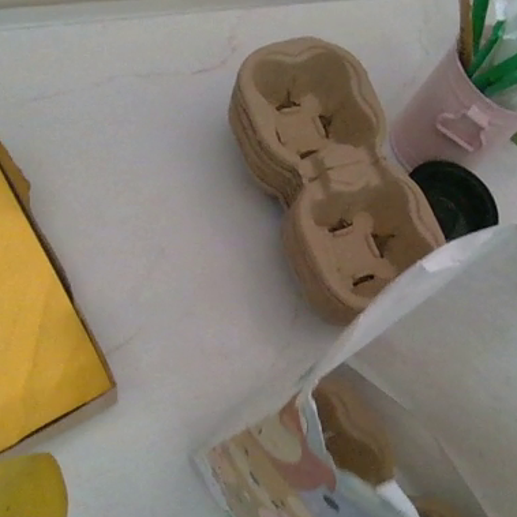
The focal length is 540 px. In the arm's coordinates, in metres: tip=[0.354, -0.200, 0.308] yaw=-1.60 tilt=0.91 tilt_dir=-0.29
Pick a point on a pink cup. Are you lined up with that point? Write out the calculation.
Pink cup: pixel (450, 123)
Going straight down, the gripper lands at: (159, 508)
Error right in the image ~ 0.200 m
Error up in the image ~ 0.290 m
Image right, in the arm's axes = (cos(yaw), sin(yaw)) = (cos(-1.60), sin(-1.60)) = (-0.029, -1.000)
Image up, in the arm's axes = (-sin(yaw), cos(yaw)) = (1.000, -0.029)
Move = error right * image right + error up * image up = 0.200 * (-0.029, -1.000) + 0.290 * (1.000, -0.029) = (0.284, -0.208) m
Target = tip + move = (0.354, -0.200) + (0.284, -0.208) = (0.638, -0.408) m
Length of the move = sqrt(0.284**2 + (-0.208)**2) = 0.352 m
Lined up (within 0.02 m)? 0.352 >= 0.02, so no
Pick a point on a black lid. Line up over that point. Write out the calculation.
Black lid: pixel (460, 198)
Going straight down, the gripper lands at: (159, 508)
Error right in the image ~ 0.237 m
Error up in the image ~ 0.256 m
Image right, in the arm's axes = (cos(yaw), sin(yaw)) = (cos(-1.60), sin(-1.60)) = (-0.029, -1.000)
Image up, in the arm's axes = (-sin(yaw), cos(yaw)) = (1.000, -0.029)
Move = error right * image right + error up * image up = 0.237 * (-0.029, -1.000) + 0.256 * (1.000, -0.029) = (0.249, -0.244) m
Target = tip + move = (0.354, -0.200) + (0.249, -0.244) = (0.603, -0.444) m
Length of the move = sqrt(0.249**2 + (-0.244)**2) = 0.349 m
Lined up before the move (within 0.02 m)? 0.349 >= 0.02, so no
